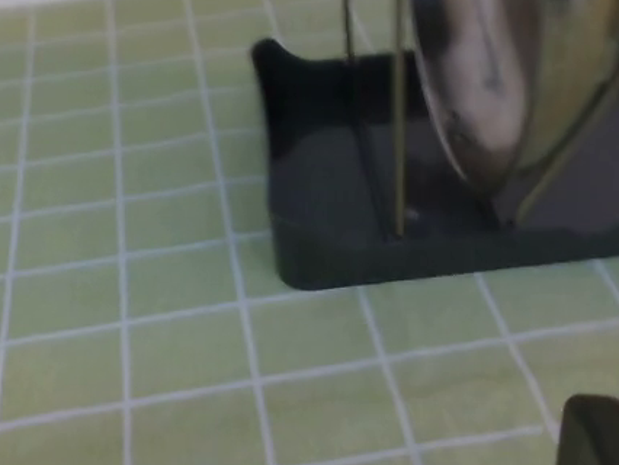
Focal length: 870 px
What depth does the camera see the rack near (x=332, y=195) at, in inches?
around 16.8 in
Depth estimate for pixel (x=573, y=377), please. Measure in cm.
around 33.3 cm
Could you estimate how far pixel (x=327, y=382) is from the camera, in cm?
around 33.8 cm
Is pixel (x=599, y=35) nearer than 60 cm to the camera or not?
yes
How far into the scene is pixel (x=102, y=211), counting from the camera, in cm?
around 42.5 cm
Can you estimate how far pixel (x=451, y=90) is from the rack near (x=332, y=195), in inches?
around 2.9 in
